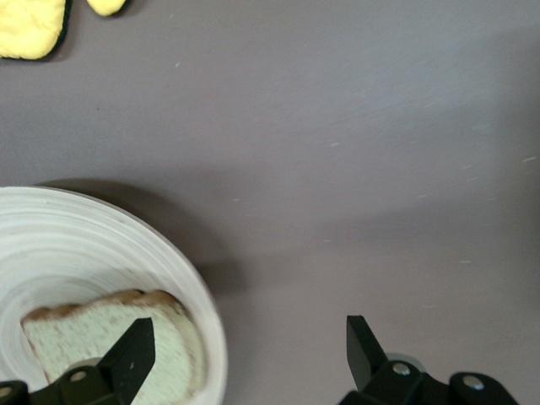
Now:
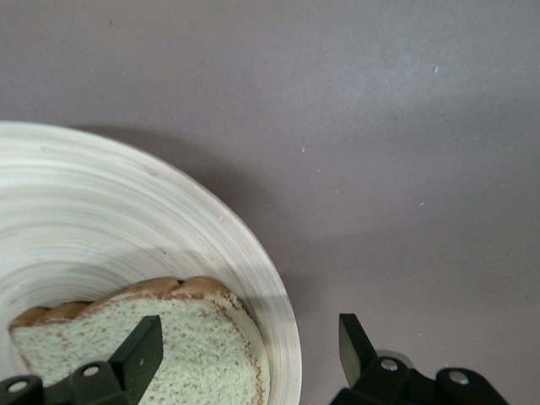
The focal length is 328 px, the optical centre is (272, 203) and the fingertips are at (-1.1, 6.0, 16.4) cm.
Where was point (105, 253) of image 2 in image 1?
[89, 271]
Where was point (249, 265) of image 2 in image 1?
[186, 282]
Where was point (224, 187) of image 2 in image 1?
[177, 232]
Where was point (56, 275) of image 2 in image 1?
[55, 285]
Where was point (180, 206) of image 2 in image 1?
[141, 242]
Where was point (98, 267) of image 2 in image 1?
[85, 280]
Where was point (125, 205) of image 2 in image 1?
[103, 239]
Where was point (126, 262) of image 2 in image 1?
[104, 278]
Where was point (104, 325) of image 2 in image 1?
[87, 322]
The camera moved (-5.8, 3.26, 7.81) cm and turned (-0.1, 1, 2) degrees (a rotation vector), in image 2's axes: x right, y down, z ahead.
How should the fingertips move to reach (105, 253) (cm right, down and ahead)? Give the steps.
Same point in image 1: (89, 271)
Lens distortion: small
Without the rotation = (89, 271) rotated by (0.1, -1, -2) degrees = (84, 278)
Shift in y = 278 − 253 = 25 px
Pixels from centre = 278 − 203 = 75 px
Depth = (focal length × move down − pixels from centre × move ahead) / shift = (328 × 3.26 − 75 × 7.81) / 25 = (1069.28 − 585.75) / 25 = 483.53 / 25 = 19.3 cm
Right of the camera = (x − centre x) × depth / focal length = (105 − 272) × 19.3 / 328 = -9.8 cm
Down from the camera = (y − centre y) × depth / focal length = (253 − 203) × 19.3 / 328 = 2.9 cm
Offset = (right, down, depth) − fingertips = (-9.8, 2.9, 19.3) − (-1.1, 6.0, 16.4) = (-8.7, -3.1, 2.9) cm
If I closed now, would that point be between the fingertips? no
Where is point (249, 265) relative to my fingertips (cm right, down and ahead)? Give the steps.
Same point in image 1: (186, 282)
Lens distortion: small
Without the rotation = (186, 282) rotated by (0.1, -1, -2) degrees = (183, 285)
Shift in x = 183 − 249 = -66 px
Pixels from centre = 183 − 272 = -89 px
Depth = (focal length × move right − pixels from centre × move ahead) / shift = (328 × (-5.8) − (-89) × 7.81) / (-66) = (-1902.4 − (-695.09)) / (-66) = -1207.31 / (-66) = 18.3 cm
Right of the camera = (x − centre x) × depth / focal length = (249 − 272) × 18.3 / 328 = -1.3 cm
Down from the camera = (y − centre y) × depth / focal length = (265 − 203) × 18.3 / 328 = 3.5 cm
Offset = (right, down, depth) − fingertips = (-1.3, 3.5, 18.3) − (-1.1, 6.0, 16.4) = (-0.2, -2.5, 1.9) cm
If I closed now, would that point be between the fingertips? no
